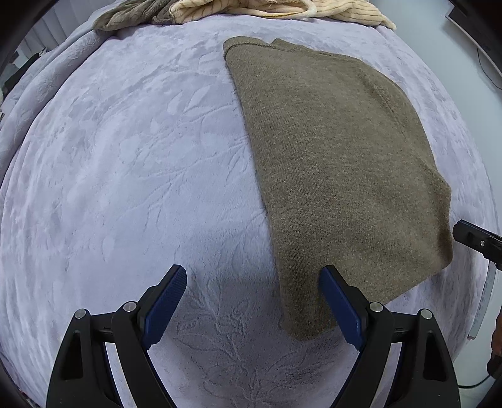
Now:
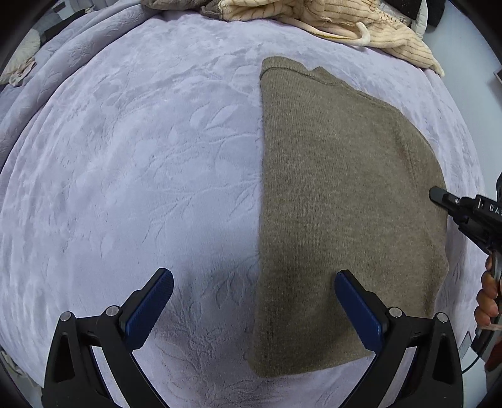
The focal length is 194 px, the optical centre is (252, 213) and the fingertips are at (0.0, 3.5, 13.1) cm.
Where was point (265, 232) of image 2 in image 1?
[264, 180]
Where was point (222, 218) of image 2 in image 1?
[219, 184]
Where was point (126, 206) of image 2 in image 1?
[121, 202]
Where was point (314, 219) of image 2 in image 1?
[307, 152]
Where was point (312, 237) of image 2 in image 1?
[310, 167]
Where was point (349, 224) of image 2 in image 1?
[342, 152]
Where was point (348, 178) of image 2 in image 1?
[328, 114]
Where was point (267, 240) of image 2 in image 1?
[268, 186]
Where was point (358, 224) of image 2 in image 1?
[351, 152]
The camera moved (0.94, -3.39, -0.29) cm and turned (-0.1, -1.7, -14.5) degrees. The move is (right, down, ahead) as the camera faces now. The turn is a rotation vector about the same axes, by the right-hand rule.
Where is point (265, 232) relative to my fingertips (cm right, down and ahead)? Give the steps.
In image 1: (264, 180)
Lens distortion: small
Corrected for the turn = (264, 180) rotated by (0.1, 1.7, 14.5) degrees = (278, 184)
Parallax in y = 184 − 232 = -48 px
Pixels from centre = 184 − 213 = -29 px
Depth = (focal length × move down − pixels from centre × move ahead) / parallax = (194 × (-3.39) − (-29) × (-0.29)) / (-48) = (-657.66 − 8.41) / (-48) = -666.07 / (-48) = 13.9 cm
Right of the camera = (x − centre x) × depth / focal length = (265 − 252) × 13.9 / 194 = 0.9 cm
Down from the camera = (y − centre y) × depth / focal length = (232 − 213) × 13.9 / 194 = 1.4 cm
Offset = (right, down, depth) − fingertips = (0.9, 1.4, 13.9) − (0.0, 3.5, 13.1) = (0.9, -2.1, 0.8) cm
Between the fingers? no
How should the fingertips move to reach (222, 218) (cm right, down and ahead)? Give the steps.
In image 1: (219, 184)
Lens distortion: small
Corrected for the turn = (219, 184) rotated by (0.1, 1.7, 14.5) degrees = (233, 177)
Parallax in y = 177 − 218 = -41 px
Pixels from centre = 177 − 213 = -36 px
Depth = (focal length × move down − pixels from centre × move ahead) / parallax = (194 × (-3.39) − (-36) × (-0.29)) / (-41) = (-657.66 − 10.44) / (-41) = -668.1 / (-41) = 16.3 cm
Right of the camera = (x − centre x) × depth / focal length = (222 − 252) × 16.3 / 194 = -2.5 cm
Down from the camera = (y − centre y) × depth / focal length = (218 − 213) × 16.3 / 194 = 0.4 cm
Offset = (right, down, depth) − fingertips = (-2.5, 0.4, 16.3) − (0.0, 3.5, 13.1) = (-2.5, -3.1, 3.2) cm
Between the fingers? no
